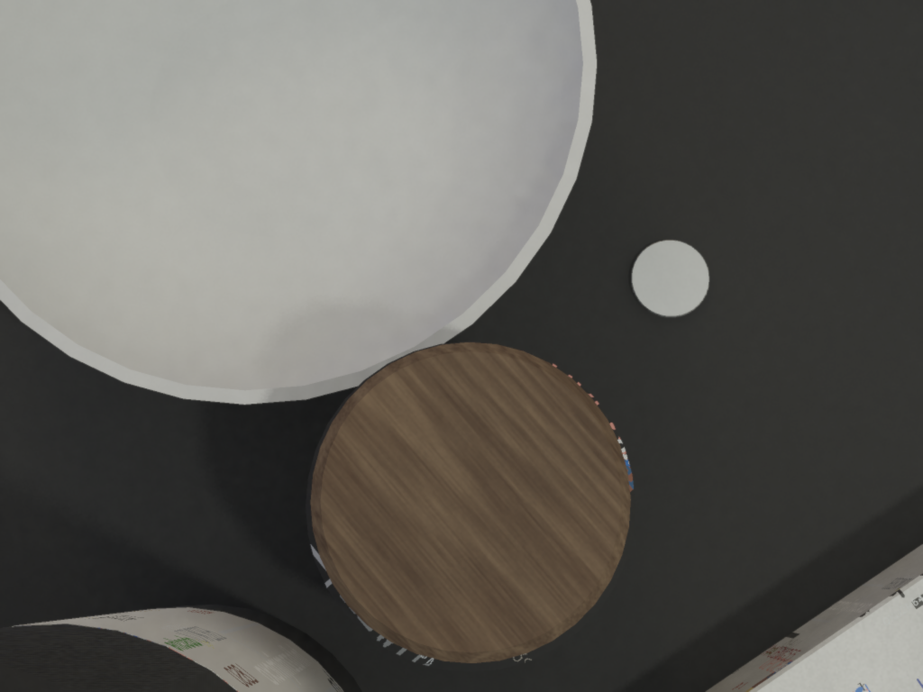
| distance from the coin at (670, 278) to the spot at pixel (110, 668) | 235mm |
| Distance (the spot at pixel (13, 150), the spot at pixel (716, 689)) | 205mm |
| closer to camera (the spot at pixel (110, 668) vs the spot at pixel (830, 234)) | the spot at pixel (110, 668) |
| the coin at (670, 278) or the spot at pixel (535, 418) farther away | the coin at (670, 278) |
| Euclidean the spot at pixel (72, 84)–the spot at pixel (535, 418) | 164mm |
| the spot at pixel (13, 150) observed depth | 405mm |
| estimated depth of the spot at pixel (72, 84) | 419mm |
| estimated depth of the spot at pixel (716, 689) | 403mm |
